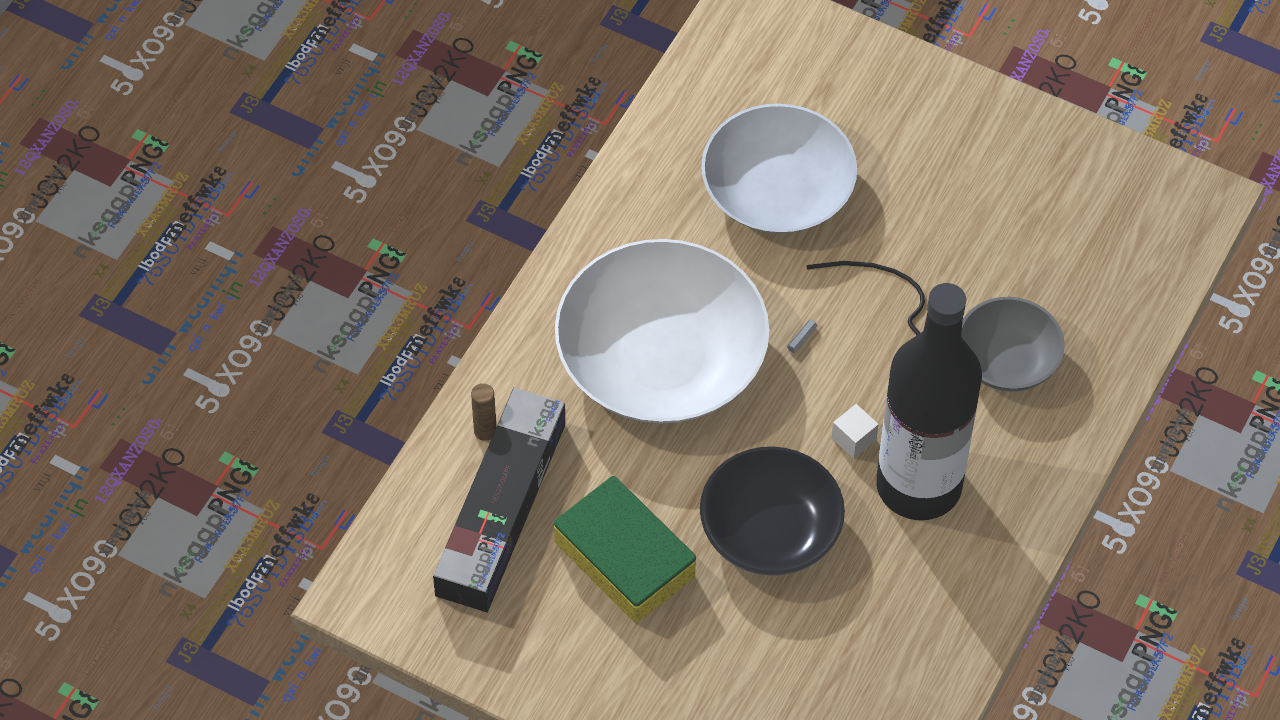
What is the distance between the camera and the bowl located at x=772, y=510 (feet)?
Answer:
9.6 feet
how far the bowl located at x=772, y=510 from the box located at x=499, y=500
Measure in feet.
Answer:
0.8 feet
What's the depth to the box located at x=499, y=500 (feet)?
Answer:
9.5 feet
Using depth, how far is point x=932, y=595 from point x=814, y=53 (feet)?
Answer:
1.9 feet
